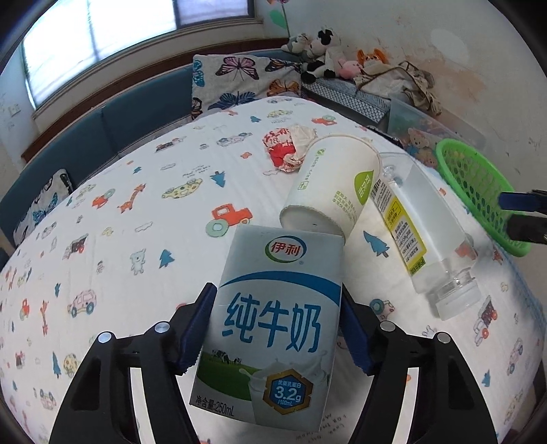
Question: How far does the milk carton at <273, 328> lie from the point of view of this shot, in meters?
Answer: 0.087 m.

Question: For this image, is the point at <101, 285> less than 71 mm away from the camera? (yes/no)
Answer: No.

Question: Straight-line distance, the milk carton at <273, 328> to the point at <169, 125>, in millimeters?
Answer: 1095 mm.

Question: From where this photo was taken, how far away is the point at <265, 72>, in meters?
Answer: 0.833 m.

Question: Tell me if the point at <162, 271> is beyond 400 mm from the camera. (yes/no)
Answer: No.

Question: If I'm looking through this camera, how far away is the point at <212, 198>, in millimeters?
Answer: 210 mm.

